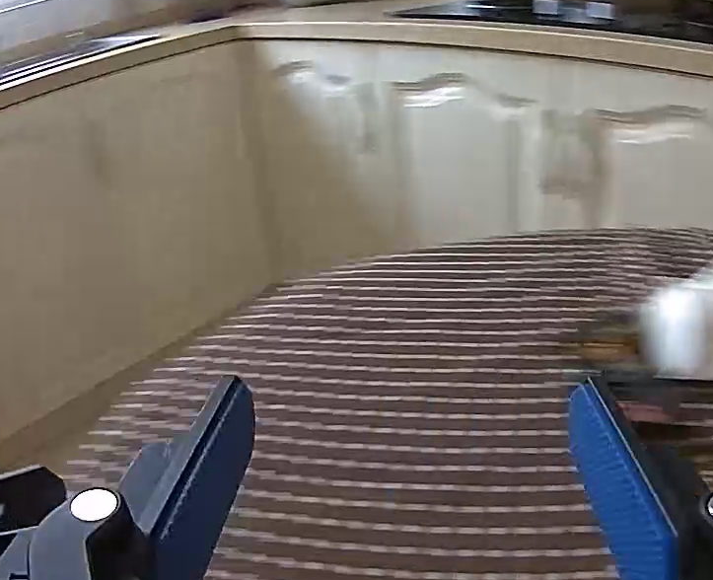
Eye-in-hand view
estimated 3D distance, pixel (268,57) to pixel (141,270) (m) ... 0.57
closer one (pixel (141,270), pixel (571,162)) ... pixel (571,162)
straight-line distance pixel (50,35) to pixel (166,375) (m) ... 1.57
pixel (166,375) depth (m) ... 0.35
